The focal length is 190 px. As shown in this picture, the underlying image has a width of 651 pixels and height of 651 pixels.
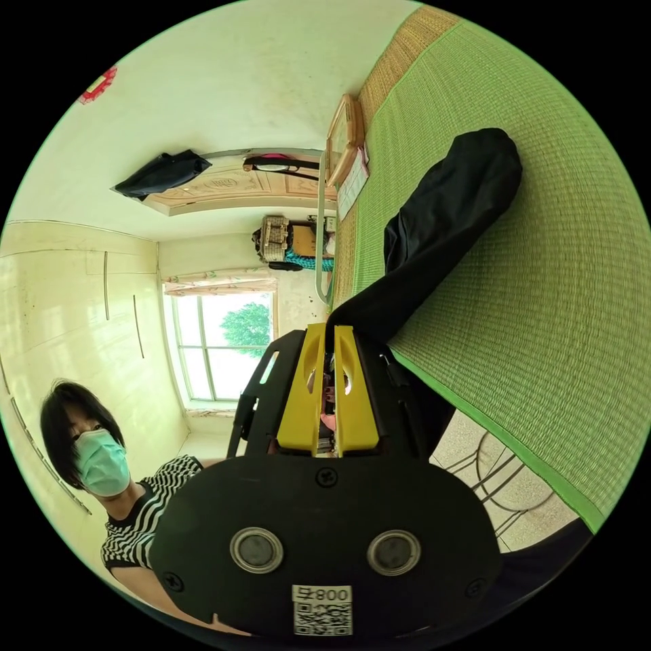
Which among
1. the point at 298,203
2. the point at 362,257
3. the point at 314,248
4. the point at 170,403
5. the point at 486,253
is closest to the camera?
the point at 486,253

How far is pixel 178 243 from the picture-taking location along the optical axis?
2.927m

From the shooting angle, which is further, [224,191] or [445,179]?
[224,191]

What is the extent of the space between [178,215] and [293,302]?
2.543 m

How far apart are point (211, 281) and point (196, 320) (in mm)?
1108

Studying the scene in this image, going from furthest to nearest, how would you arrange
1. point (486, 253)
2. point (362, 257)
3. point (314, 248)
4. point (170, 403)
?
point (170, 403) → point (314, 248) → point (362, 257) → point (486, 253)

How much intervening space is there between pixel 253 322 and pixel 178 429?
11.562ft

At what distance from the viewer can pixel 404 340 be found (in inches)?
17.71

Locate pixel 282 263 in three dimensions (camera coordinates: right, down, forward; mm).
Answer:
(-818, -1174, 3168)

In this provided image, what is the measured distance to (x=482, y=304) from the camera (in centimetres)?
24.1

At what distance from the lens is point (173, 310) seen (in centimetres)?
351.9

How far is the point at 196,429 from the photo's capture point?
13.447 feet

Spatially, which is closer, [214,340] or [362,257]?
[362,257]

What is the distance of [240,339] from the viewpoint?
156.16 inches

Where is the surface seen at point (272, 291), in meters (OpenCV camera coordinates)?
(-1.077, -0.752, 3.522)

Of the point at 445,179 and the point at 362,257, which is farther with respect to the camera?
the point at 362,257

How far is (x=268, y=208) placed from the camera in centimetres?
215.7

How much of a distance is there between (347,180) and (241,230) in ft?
9.644

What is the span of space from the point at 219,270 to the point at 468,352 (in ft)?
13.135

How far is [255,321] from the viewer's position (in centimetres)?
386.5

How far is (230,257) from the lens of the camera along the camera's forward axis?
10.554 feet

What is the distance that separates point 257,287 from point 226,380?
251.1 centimetres

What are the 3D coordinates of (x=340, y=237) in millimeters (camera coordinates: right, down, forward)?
(66, -532, 1011)
